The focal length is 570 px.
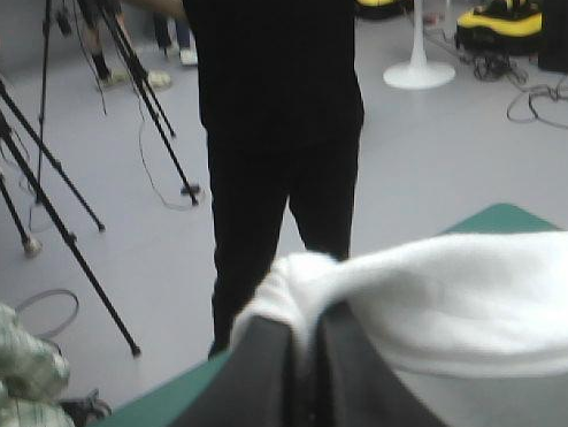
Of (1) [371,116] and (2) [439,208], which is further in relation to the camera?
(1) [371,116]

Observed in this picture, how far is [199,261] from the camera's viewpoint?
2.375 metres

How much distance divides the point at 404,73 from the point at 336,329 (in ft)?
12.696

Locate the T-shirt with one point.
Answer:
(492, 295)

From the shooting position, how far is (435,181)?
2.652m

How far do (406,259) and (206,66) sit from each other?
1.008 m

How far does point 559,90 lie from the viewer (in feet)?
10.827

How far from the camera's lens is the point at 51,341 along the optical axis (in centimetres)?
210.2

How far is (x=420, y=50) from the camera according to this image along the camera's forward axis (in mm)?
3716

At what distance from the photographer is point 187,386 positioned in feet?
2.724

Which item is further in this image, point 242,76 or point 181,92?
point 181,92

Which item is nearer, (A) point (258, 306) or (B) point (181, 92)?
(A) point (258, 306)

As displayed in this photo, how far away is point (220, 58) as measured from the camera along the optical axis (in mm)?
1032

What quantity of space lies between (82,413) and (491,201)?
177.3 centimetres

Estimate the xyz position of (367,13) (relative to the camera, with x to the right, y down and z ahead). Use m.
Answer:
(0.711, -1.710, 4.767)

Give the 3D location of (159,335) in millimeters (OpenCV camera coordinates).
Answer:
(-438, 428, 2050)

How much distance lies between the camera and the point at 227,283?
1.410m

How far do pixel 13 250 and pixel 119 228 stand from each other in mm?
467
